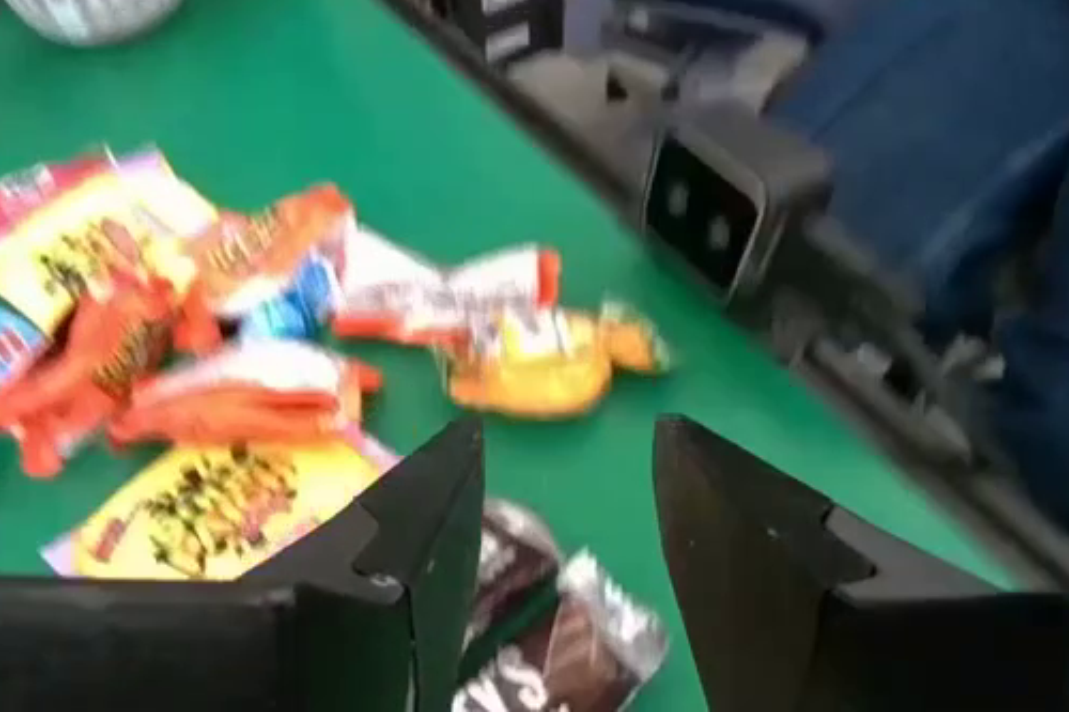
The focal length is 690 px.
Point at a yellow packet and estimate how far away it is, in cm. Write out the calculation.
Location: (118, 221)
Edge pixels: (9, 303), (200, 197)
Apparent size = sqrt((200 - 9)^2 + (303 - 197)^2) = 218 px
Physical size: about 7.5 cm
Depth = focal length * physical size / apparent size = 690 * 7.5 / 218 = 23.7 cm
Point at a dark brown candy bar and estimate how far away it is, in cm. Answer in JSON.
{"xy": [589, 657], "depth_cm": 15.0}
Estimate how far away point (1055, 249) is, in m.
0.445
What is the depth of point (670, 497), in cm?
10.0
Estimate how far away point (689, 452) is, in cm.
9.2
